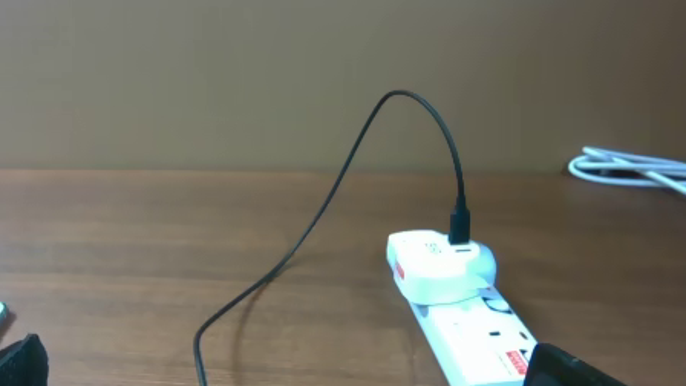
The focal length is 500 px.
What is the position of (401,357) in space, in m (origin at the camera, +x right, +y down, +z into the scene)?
(0.040, 0.116, 0.358)

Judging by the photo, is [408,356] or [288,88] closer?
[408,356]

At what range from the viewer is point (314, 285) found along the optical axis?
1.406ft

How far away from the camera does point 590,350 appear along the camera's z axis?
1.237 ft

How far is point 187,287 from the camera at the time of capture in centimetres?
41.7

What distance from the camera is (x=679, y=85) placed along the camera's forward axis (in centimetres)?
62.5

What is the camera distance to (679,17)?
0.59 meters

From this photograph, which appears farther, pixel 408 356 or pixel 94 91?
pixel 94 91

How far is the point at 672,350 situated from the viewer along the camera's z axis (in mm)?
382

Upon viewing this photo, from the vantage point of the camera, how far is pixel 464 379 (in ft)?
1.04

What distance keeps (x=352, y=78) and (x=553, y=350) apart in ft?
1.76

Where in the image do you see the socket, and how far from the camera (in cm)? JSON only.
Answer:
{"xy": [484, 339], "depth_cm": 34.4}

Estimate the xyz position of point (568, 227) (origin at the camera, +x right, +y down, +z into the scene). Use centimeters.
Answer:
(23.0, 3.5, 54.1)

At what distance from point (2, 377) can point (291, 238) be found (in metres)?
0.42

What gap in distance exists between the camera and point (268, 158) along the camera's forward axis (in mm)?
646

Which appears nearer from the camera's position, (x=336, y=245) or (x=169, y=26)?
(x=336, y=245)

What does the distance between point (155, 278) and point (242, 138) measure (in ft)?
0.84

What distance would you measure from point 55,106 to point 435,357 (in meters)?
0.55
